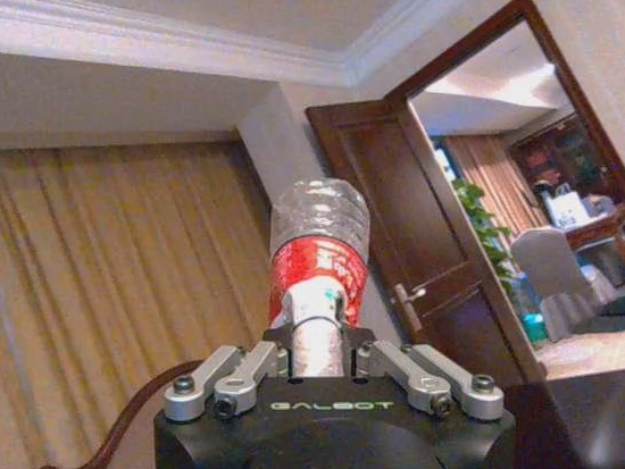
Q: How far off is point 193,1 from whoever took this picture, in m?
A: 1.90
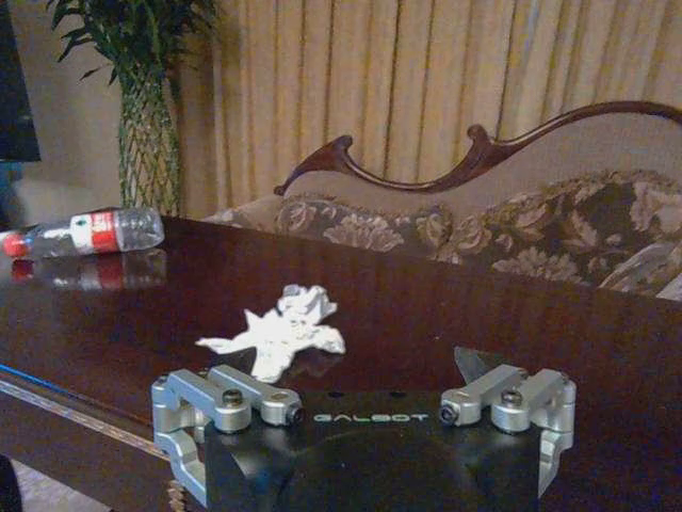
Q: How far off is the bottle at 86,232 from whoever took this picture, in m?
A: 0.59
